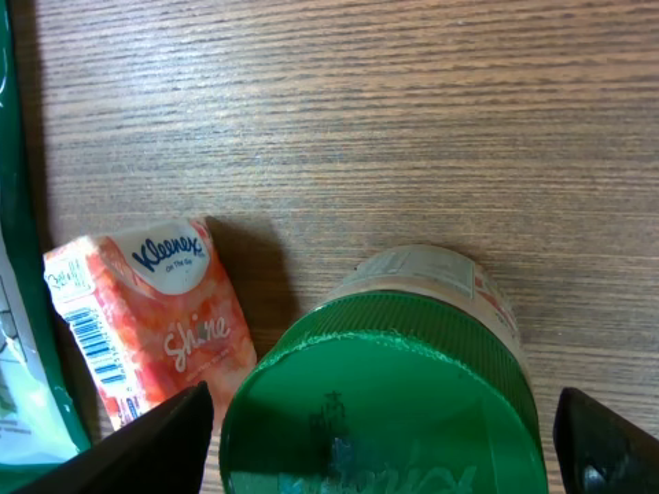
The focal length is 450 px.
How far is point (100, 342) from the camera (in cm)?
13.0
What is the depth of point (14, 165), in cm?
17.9
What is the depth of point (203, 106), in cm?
16.7
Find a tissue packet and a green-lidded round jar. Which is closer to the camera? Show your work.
Tissue packet: pixel (144, 299), depth ≈ 13.3 cm
Green-lidded round jar: pixel (382, 406), depth ≈ 8.1 cm
Comparison: 8.1 < 13.3
Answer: green-lidded round jar
